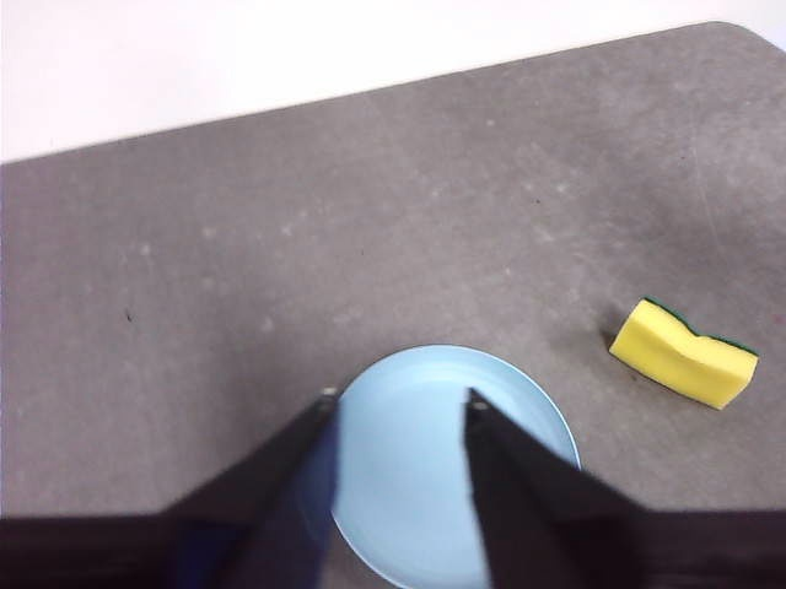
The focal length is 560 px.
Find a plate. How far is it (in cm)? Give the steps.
Pixel: (425, 461)
Endpoints: (363, 561), (509, 364)
Size in pixels = √((509 − 363)² + (561 − 364)²) = 245 px
Real size ≈ 20.4 cm
Distance from the camera = focal length × real size ÷ size in pixels = 560 × 20.4 ÷ 245 = 46.6 cm
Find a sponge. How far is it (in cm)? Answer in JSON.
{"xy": [684, 357], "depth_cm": 48.0}
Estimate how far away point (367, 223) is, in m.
0.637
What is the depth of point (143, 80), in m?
0.656
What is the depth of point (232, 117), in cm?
74.2
